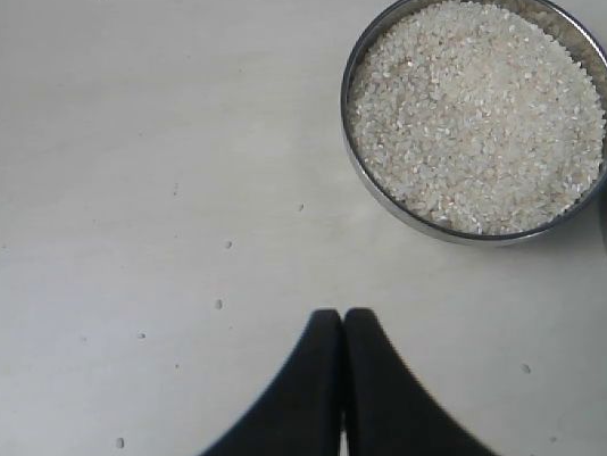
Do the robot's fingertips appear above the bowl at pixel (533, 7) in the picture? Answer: no
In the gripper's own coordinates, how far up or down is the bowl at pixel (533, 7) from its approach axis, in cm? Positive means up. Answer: 6.4
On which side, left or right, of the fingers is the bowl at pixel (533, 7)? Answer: right
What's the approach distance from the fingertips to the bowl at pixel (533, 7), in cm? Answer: 21.1
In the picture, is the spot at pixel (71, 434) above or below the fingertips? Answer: below
